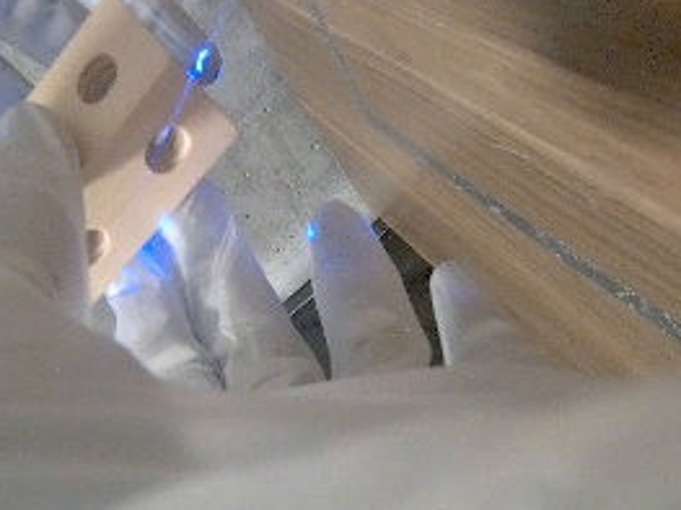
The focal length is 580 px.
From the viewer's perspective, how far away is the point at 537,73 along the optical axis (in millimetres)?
252

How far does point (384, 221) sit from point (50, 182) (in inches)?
26.50

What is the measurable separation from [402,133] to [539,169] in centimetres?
16.9

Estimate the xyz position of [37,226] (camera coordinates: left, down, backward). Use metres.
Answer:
(0.046, -0.004, -0.084)

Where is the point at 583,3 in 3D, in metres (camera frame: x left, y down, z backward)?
(-0.074, -0.070, -0.205)

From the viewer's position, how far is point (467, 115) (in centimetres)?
33.6

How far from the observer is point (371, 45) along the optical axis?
0.390 metres

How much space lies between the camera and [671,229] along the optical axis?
0.801ft

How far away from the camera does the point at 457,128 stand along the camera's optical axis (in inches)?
14.27

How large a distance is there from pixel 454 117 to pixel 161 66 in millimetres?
253

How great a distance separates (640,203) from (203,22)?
523 millimetres

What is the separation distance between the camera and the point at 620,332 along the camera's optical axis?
0.356 m

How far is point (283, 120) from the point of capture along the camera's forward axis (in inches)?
29.60

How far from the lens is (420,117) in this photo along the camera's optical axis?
0.400m

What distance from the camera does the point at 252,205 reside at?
30.97 inches

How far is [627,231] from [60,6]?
0.236 metres

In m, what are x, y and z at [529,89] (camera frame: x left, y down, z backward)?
(-0.077, -0.061, -0.265)
